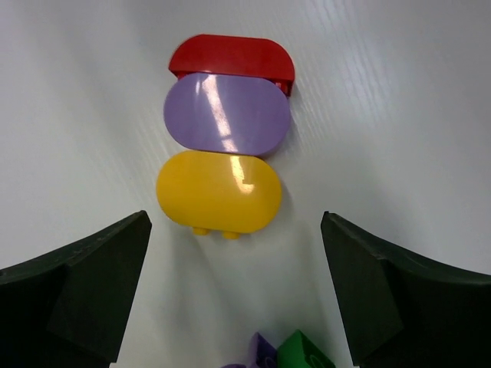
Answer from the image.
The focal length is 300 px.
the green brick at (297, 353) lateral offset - right: 33 mm
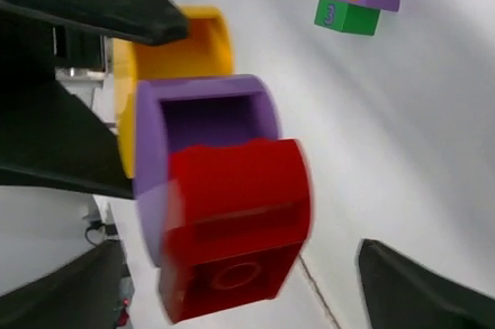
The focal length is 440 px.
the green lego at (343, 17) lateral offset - right: 70 mm
